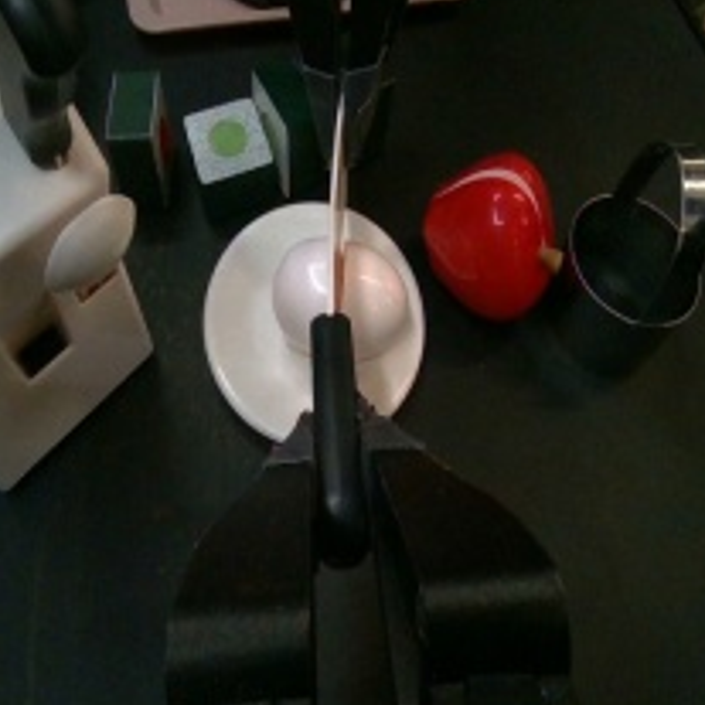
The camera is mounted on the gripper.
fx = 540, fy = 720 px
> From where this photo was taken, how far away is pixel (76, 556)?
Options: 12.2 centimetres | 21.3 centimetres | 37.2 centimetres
21.3 centimetres
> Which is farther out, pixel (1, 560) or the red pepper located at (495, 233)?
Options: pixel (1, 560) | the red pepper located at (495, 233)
the red pepper located at (495, 233)
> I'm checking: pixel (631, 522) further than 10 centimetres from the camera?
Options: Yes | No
Yes
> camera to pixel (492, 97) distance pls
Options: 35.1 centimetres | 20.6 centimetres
35.1 centimetres
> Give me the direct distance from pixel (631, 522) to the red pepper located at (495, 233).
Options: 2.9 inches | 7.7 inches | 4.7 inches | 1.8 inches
4.7 inches
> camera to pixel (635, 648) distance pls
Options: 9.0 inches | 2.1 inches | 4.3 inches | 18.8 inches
9.0 inches
